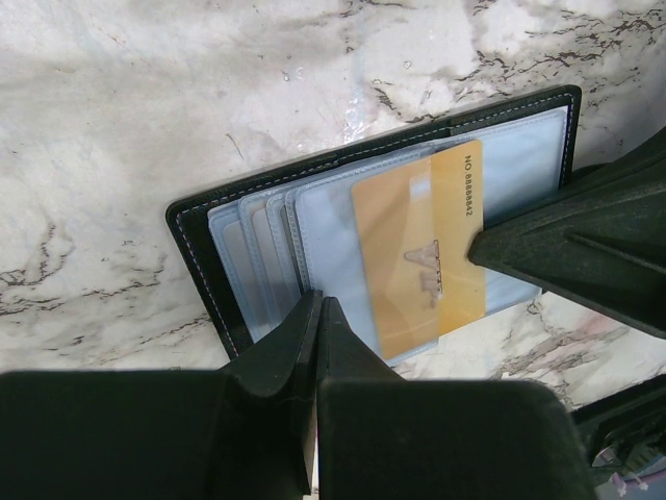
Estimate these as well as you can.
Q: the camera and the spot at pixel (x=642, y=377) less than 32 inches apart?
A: yes
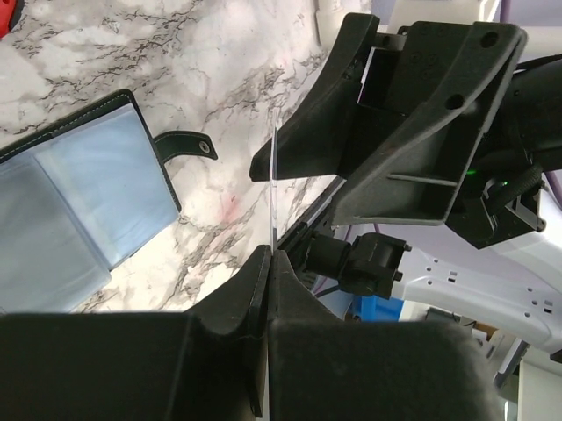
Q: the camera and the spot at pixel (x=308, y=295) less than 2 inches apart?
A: no
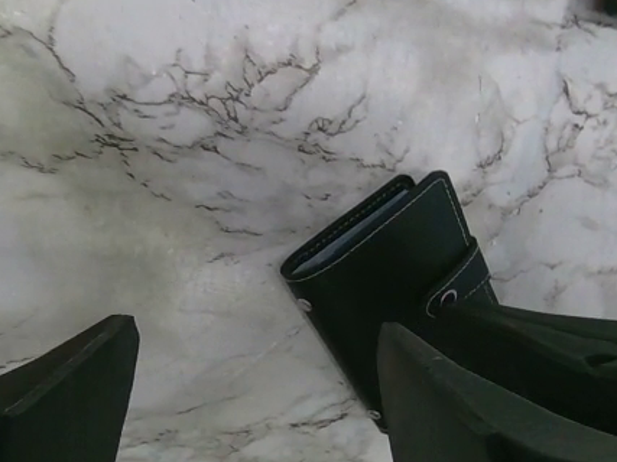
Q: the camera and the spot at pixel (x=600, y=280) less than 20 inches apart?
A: yes
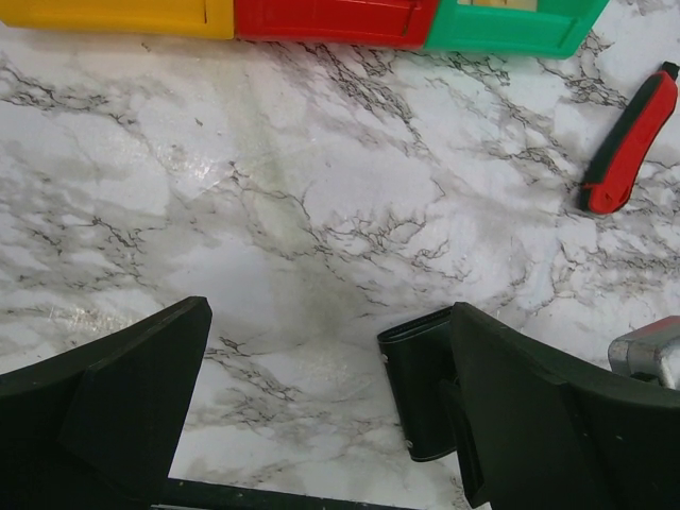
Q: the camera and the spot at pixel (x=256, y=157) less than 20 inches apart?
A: yes
